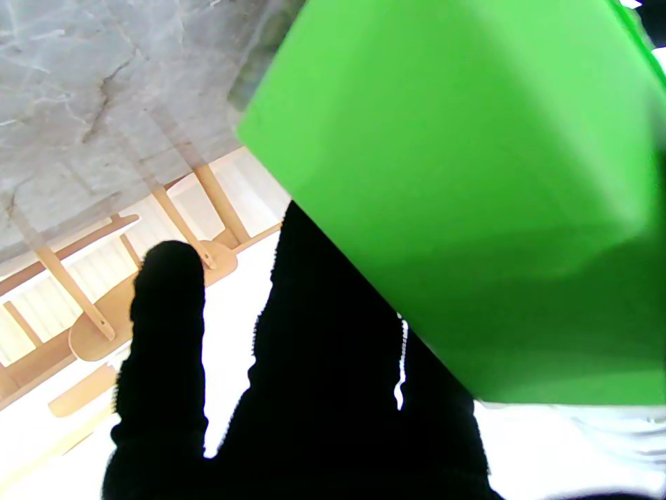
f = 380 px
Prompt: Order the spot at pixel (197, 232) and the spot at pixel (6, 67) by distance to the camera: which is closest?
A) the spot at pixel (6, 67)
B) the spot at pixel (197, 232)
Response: A)

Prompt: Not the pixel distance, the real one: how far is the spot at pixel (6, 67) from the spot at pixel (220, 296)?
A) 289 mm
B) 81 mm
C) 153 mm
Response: A)

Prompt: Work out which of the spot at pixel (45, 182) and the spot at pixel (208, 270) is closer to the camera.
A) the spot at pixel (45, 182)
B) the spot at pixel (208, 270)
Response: A)

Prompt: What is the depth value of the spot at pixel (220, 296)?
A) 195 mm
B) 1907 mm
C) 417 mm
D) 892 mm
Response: C)

